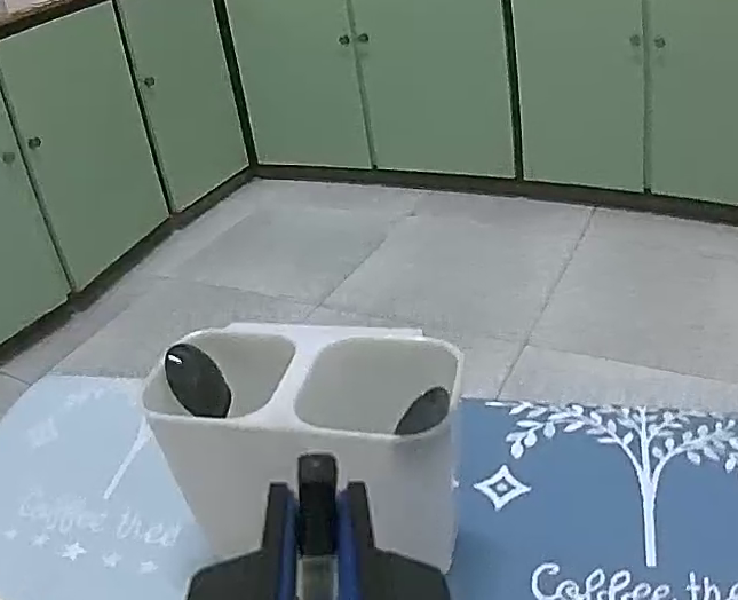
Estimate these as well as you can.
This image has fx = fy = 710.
Between the white two-cup holder at x=398, y=478 and the point at x=564, y=537, the lens is nearest to the white two-cup holder at x=398, y=478.
Measured from the camera, the farther of the point at x=128, y=18 and the point at x=566, y=458 is the point at x=128, y=18.
The front-to-back separation from the point at x=25, y=207 back to the point at x=271, y=94 is 64 centimetres.
